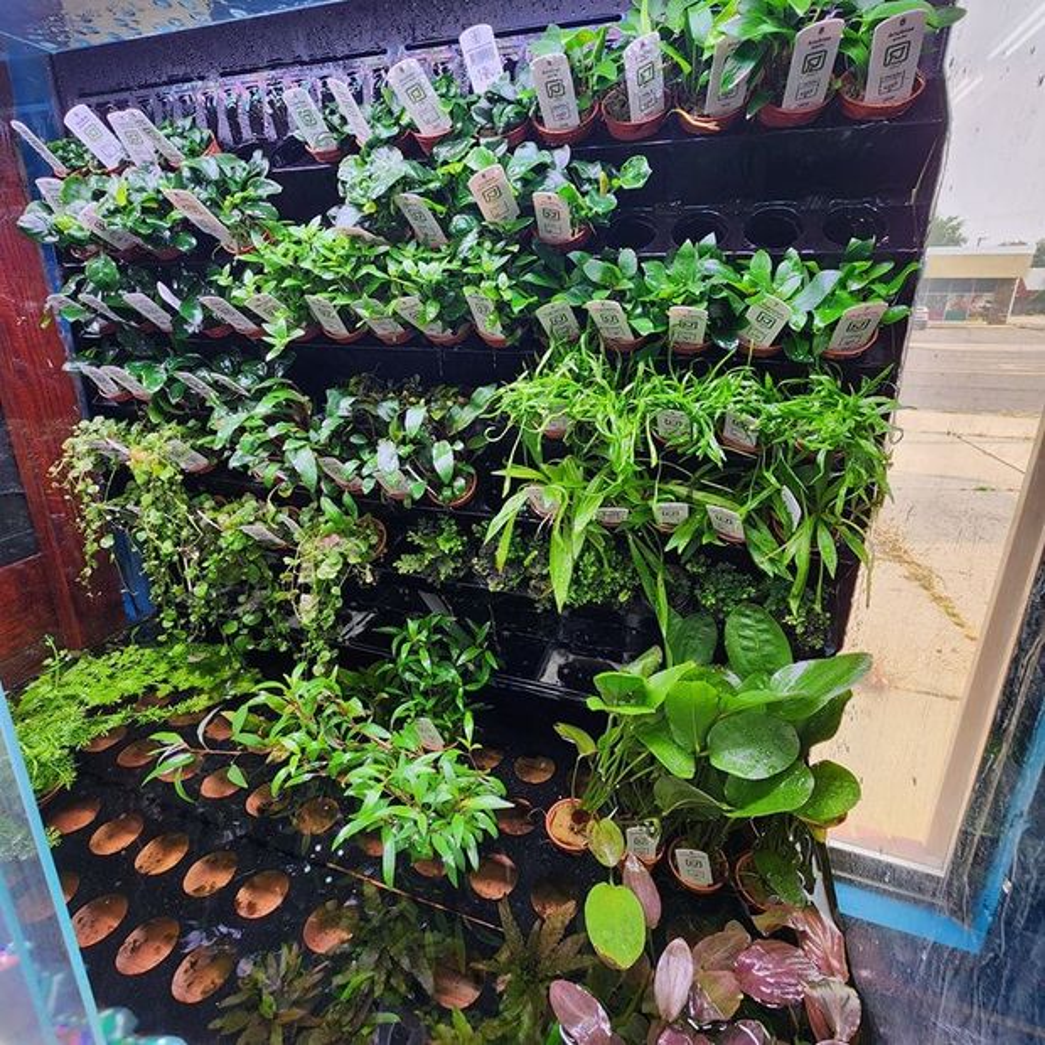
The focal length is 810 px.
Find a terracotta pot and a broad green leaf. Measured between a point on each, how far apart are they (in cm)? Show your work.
Terracotta pot: at (875, 110), depth ≈ 54.7 cm
Broad green leaf: at (771, 793), depth ≈ 54.8 cm
Difference in the image plane ≈ 46.5 cm
Depth difference = 54.8 - 54.7 = 0.1 cm
Distance = √(difference in the image plane² + depth difference²) = √(46.5² + 0.1²) = 46.5 cm
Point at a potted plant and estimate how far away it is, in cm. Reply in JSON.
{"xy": [584, 75], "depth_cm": 59.5}
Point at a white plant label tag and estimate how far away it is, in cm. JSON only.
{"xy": [895, 58], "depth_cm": 52.1}
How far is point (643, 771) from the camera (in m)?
0.622
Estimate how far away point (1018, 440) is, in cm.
56.0
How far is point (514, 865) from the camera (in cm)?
64.1
